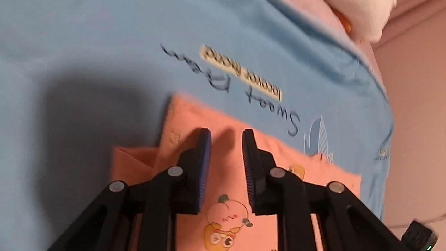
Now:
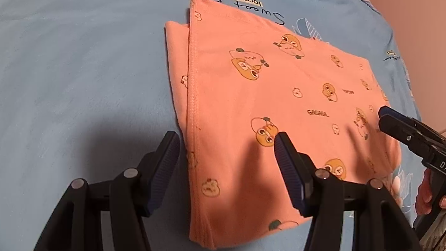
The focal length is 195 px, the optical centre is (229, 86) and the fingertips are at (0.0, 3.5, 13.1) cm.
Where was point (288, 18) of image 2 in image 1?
[303, 121]
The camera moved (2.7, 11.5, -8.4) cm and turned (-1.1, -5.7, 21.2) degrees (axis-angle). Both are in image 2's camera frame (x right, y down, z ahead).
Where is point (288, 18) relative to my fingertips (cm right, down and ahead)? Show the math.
Same point in image 1: (303, 121)
Lens distortion: too large to triangulate
Estimated depth ≈ 31.3 cm
Right of the camera ≈ 10.2 cm
Down from the camera ≈ -11.9 cm
Offset = (right, down, depth) - fingertips = (10.2, -11.9, 31.3) - (0.0, 3.5, 13.1) = (10.2, -15.4, 18.2) cm
Between the fingers? no
